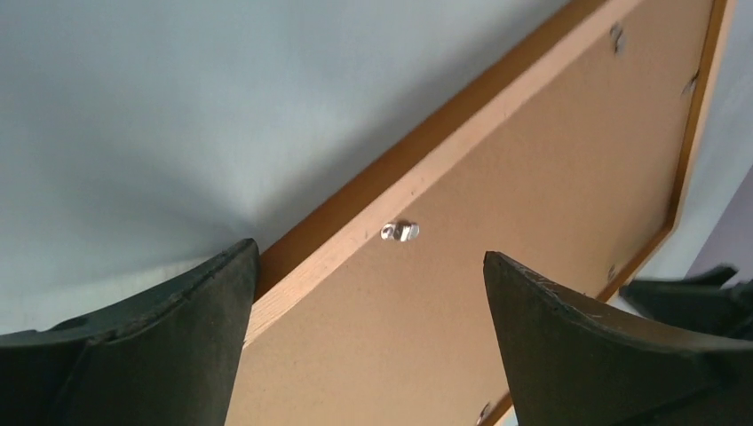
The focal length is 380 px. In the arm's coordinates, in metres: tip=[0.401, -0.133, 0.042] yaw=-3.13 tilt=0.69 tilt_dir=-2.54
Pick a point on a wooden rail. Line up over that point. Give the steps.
Wooden rail: pixel (355, 239)
Where the gripper would land: (358, 246)
Error right in the picture ≈ -0.002 m
Error up in the picture ≈ 0.004 m
Picture right, in the arm's axes = (cos(yaw), sin(yaw)) = (cos(-3.13), sin(-3.13)) = (-1.000, -0.012)
Picture up, in the arm's axes = (-sin(yaw), cos(yaw)) = (0.012, -1.000)
Move = error right × picture right + error up × picture up = -0.002 × (-1.000, -0.012) + 0.004 × (0.012, -1.000) = (0.002, -0.004) m
Target = tip + move = (0.401, -0.133) + (0.002, -0.004) = (0.403, -0.137) m
Distance to move = √(0.002² + (-0.004)²) = 0.004 m
Lined up already (within 0.02 m)? 0.004 < 0.02, so yes
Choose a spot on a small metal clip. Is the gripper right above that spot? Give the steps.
Small metal clip: pixel (400, 232)
Where the gripper would land: (358, 246)
Error right in the picture ≈ 0.027 m
Error up in the picture ≈ -0.006 m, ignoring height (the point only appears above the landing spot because of the viewpoint)
Picture right, in the arm's axes = (cos(yaw), sin(yaw)) = (cos(-3.13), sin(-3.13)) = (-1.000, -0.012)
Picture up, in the arm's axes = (-sin(yaw), cos(yaw)) = (0.012, -1.000)
Move = error right × picture right + error up × picture up = 0.027 × (-1.000, -0.012) + (-0.006) × (0.012, -1.000) = (-0.027, 0.006) m
Target = tip + move = (0.401, -0.133) + (-0.027, 0.006) = (0.374, -0.127) m
Distance to move = √((-0.027)² + 0.006²) = 0.028 m
Lined up (within 0.02 m)? 0.028 ≥ 0.02, so no
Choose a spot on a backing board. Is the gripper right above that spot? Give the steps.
Backing board: pixel (533, 177)
Where the gripper would land: (358, 246)
Error right in the picture ≈ 0.129 m
Error up in the picture ≈ -0.005 m, ignoring height (the point only appears above the landing spot because of the viewpoint)
Picture right, in the arm's axes = (cos(yaw), sin(yaw)) = (cos(-3.13), sin(-3.13)) = (-1.000, -0.012)
Picture up, in the arm's axes = (-sin(yaw), cos(yaw)) = (0.012, -1.000)
Move = error right × picture right + error up × picture up = 0.129 × (-1.000, -0.012) + (-0.005) × (0.012, -1.000) = (-0.129, 0.003) m
Target = tip + move = (0.401, -0.133) + (-0.129, 0.003) = (0.272, -0.130) m
Distance to move = √((-0.129)² + 0.003²) = 0.129 m
Lined up (within 0.02 m)? 0.129 ≥ 0.02, so no
